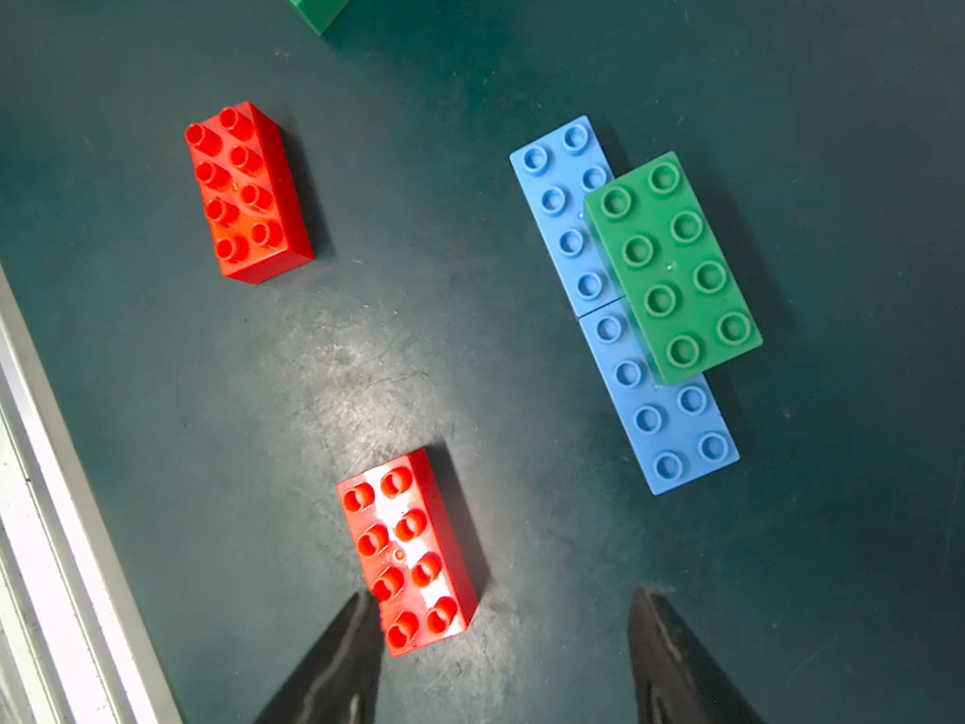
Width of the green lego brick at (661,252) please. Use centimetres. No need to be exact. I'd say 3 centimetres.
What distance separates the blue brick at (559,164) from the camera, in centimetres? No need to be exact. Roughly 18 centimetres.
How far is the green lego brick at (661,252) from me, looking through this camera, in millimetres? 156 millimetres or so.
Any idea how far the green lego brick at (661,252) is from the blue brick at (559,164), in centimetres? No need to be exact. Straight line: 5 centimetres.
